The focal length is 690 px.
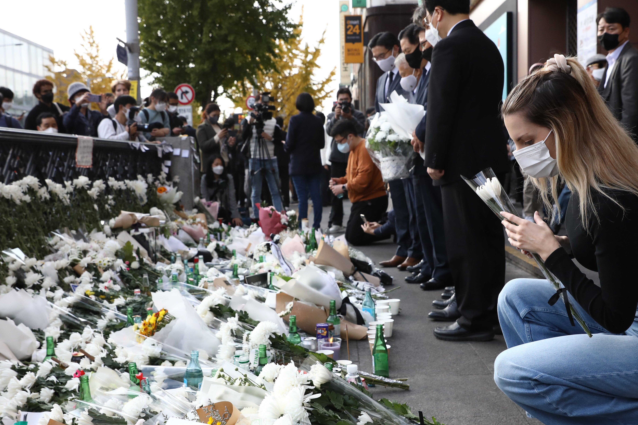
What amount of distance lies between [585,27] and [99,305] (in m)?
6.90

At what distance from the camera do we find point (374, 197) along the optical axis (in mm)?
9473

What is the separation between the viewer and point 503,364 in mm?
2743

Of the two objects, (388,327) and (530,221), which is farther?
(388,327)

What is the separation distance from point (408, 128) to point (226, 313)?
9.02 feet

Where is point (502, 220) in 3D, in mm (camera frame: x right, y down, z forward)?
(714, 31, 2668)

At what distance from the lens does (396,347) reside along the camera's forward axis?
471cm

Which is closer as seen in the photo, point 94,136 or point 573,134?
point 573,134

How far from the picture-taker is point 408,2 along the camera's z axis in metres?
28.4

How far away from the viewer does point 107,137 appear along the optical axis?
1041 centimetres

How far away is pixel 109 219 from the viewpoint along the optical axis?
7856 mm

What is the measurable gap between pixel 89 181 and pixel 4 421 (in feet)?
15.8

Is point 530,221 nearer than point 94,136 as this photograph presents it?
Yes

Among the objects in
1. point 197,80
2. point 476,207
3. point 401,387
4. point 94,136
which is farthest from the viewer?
point 197,80

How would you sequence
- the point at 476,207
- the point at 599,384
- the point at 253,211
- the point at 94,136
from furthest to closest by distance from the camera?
1. the point at 253,211
2. the point at 94,136
3. the point at 476,207
4. the point at 599,384

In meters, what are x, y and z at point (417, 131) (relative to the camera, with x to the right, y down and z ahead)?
(0.84, -0.69, 5.91)

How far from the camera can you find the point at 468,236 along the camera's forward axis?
15.5ft

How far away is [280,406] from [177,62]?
23.0m

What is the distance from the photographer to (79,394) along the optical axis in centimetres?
340

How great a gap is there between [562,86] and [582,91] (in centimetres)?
8

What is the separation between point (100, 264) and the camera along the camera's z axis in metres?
6.12

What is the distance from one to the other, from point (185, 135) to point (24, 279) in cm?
900

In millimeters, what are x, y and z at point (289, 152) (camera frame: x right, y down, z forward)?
(-484, -989, 11407)
